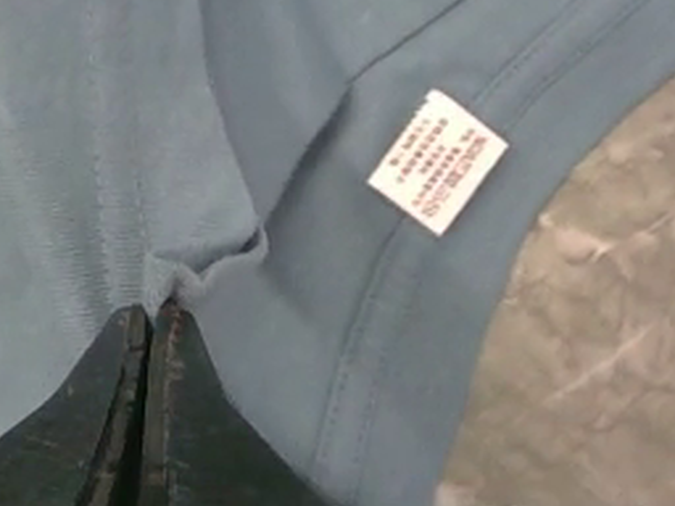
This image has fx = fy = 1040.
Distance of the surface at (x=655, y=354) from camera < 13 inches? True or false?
true
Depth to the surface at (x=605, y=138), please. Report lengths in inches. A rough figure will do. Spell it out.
ten inches
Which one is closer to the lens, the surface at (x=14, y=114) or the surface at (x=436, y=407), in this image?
the surface at (x=14, y=114)
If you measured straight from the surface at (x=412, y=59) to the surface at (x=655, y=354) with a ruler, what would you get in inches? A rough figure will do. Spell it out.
three inches
